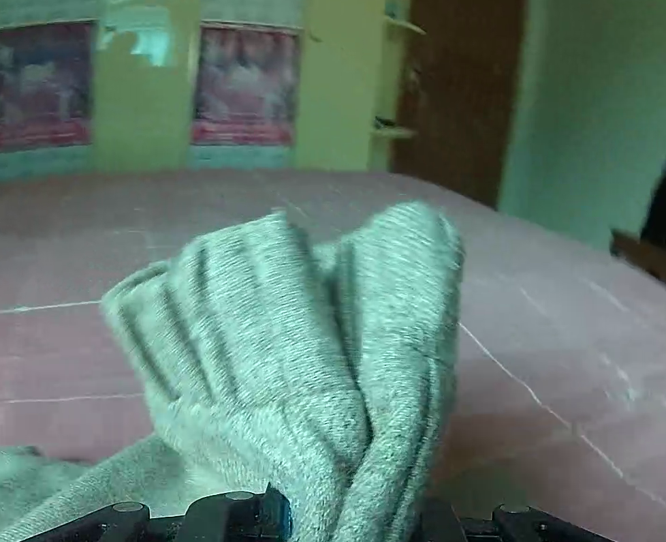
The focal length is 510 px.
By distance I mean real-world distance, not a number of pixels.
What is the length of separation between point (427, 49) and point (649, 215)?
148.0 centimetres

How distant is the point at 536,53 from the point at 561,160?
0.73m

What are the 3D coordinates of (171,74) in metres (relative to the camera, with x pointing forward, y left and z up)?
(1.747, 0.585, 0.748)

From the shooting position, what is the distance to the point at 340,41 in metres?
1.99

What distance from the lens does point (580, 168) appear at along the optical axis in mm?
2828

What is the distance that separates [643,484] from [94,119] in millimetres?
1893

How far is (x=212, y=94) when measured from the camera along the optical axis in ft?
6.07

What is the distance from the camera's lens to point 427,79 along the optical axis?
2.75 metres

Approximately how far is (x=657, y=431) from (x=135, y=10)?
6.263 feet

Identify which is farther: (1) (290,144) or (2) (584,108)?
(2) (584,108)

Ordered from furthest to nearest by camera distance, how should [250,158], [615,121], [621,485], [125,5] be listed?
[615,121], [250,158], [125,5], [621,485]

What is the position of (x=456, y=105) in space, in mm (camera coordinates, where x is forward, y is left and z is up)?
(2908, -734, 1009)

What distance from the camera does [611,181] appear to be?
2.64 meters

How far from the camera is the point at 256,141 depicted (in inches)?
78.58

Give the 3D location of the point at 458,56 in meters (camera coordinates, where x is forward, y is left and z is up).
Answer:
(2.775, -0.733, 1.283)

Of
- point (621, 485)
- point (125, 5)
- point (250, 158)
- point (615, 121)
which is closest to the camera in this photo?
point (621, 485)

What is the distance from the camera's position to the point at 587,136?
108.28 inches

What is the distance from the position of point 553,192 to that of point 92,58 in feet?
8.75

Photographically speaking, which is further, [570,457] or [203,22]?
[203,22]

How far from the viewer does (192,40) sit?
68.25 inches

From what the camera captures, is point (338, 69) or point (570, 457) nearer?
point (570, 457)

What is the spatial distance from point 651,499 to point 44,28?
6.527 ft

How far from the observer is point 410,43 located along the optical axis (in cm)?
260.1
